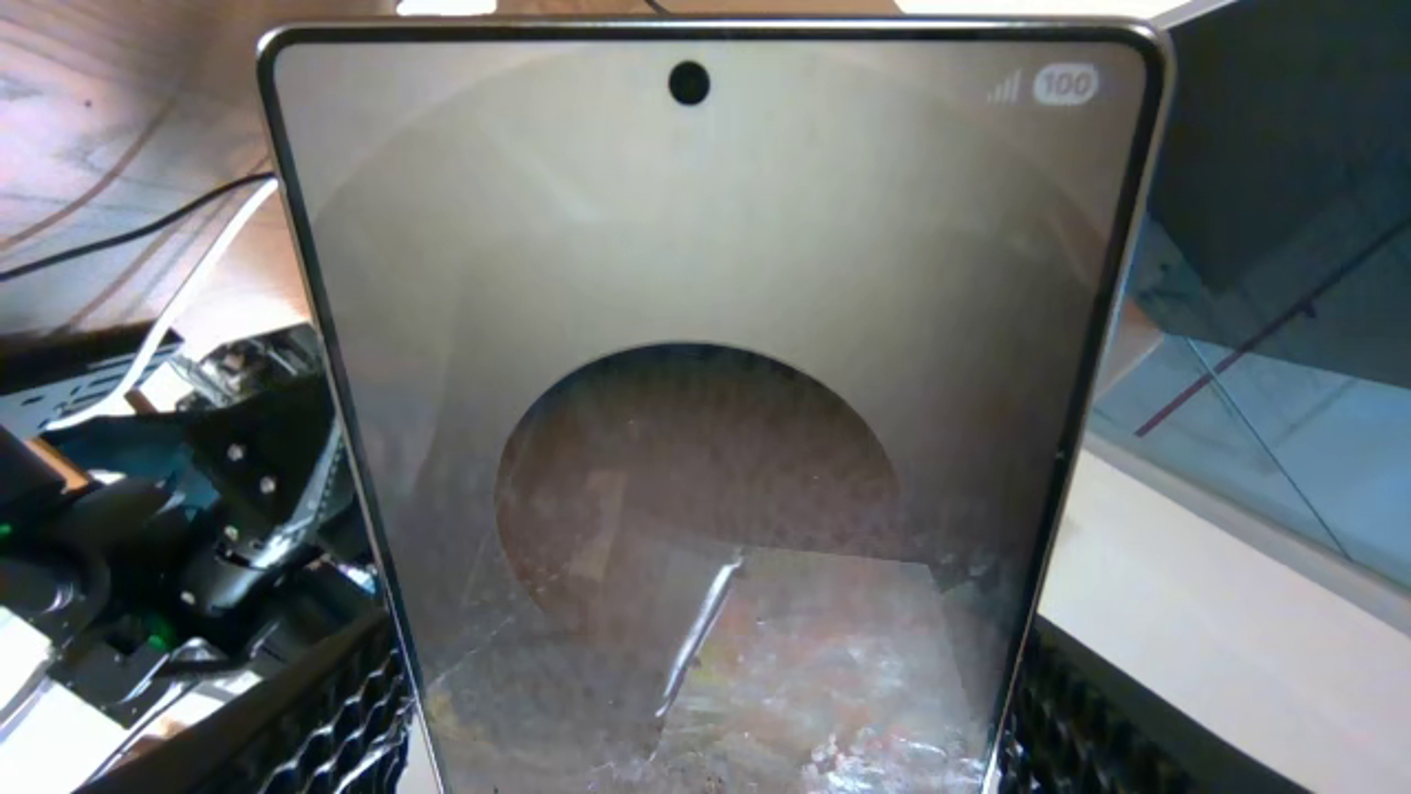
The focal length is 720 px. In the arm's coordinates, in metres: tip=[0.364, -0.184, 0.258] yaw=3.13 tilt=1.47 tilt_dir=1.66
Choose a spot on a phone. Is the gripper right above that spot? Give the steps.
Phone: pixel (713, 250)
Going straight down, the gripper lands at: (704, 651)
Gap right in the picture ≈ 0.038 m
Gap up in the picture ≈ 0.010 m
Picture right, in the arm's axes = (cos(yaw), sin(yaw)) = (cos(3.13), sin(3.13)) = (-1.000, 0.012)
Picture up, in the arm's axes = (-sin(yaw), cos(yaw)) = (-0.012, -1.000)
Move = gap right × picture right + gap up × picture up = 0.038 × (-1.000, 0.012) + 0.010 × (-0.012, -1.000) = (-0.038, -0.010) m
New position = tip + move = (0.364, -0.184) + (-0.038, -0.010) = (0.326, -0.194) m
Distance to move = √((-0.038)² + (-0.010)²) = 0.039 m
Lined up (within 0.02 m)? 0.039 ≥ 0.02, so no
